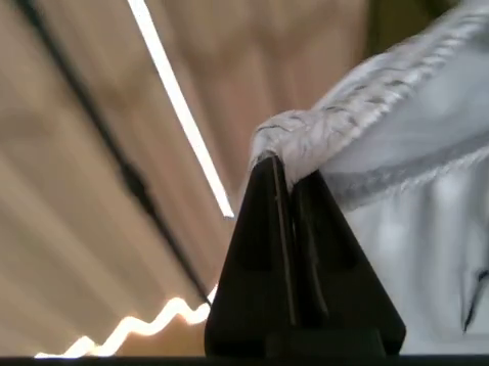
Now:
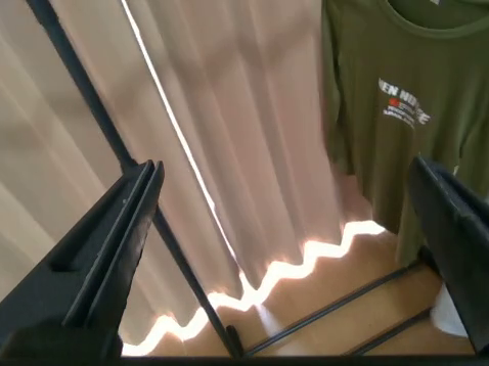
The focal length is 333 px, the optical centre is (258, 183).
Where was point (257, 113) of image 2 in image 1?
[272, 106]
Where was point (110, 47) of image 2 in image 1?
[117, 35]
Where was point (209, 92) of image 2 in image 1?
[220, 83]
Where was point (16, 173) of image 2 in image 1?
[26, 161]
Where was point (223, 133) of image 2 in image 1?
[235, 125]
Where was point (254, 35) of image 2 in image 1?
[270, 22]
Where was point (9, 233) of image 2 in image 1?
[23, 217]
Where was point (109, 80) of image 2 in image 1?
[117, 69]
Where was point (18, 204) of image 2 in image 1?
[30, 192]
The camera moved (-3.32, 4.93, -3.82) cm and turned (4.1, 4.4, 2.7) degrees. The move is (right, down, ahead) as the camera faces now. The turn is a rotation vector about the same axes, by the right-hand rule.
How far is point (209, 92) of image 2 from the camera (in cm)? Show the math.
Match in image 1: (220, 83)
Lens distortion: small
Corrected for the turn = (220, 83) rotated by (-4.1, -4.4, -2.7) degrees = (191, 110)
Parallax in x = 191 − 209 = -18 px
Pixels from centre = 191 − 258 = -67 px
Depth = (focal length × move right − pixels from centre × move ahead) / parallax = (333 × (-3.32) − (-67) × (-3.82)) / (-18) = (-1105.56 − 255.94) / (-18) = -1361.5 / (-18) = 75.6 cm
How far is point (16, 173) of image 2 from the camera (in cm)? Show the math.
Match in image 1: (26, 161)
Lens distortion: small
Corrected for the turn = (26, 161) rotated by (-4.1, -4.4, -2.7) degrees = (-14, 196)
Parallax in x = -14 − 16 = -30 px
Pixels from centre = -14 − 258 = -272 px
Depth = (focal length × move right − pixels from centre × move ahead) / parallax = (333 × (-3.32) − (-272) × (-3.82)) / (-30) = (-1105.56 − 1039.04) / (-30) = -2144.6 / (-30) = 71.5 cm
